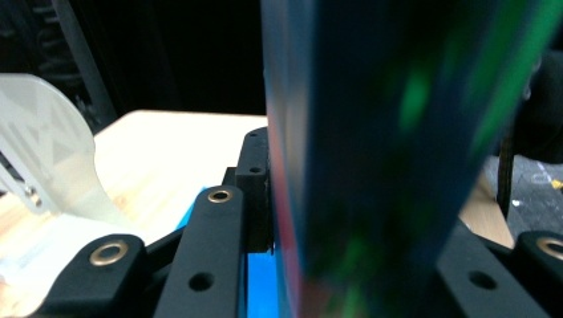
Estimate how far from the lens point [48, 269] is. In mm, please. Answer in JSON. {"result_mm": 278}
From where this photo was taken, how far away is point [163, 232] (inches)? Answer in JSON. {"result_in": 12.0}
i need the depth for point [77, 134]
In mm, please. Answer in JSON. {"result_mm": 237}
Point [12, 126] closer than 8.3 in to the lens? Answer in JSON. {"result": false}
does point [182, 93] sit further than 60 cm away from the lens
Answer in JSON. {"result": true}
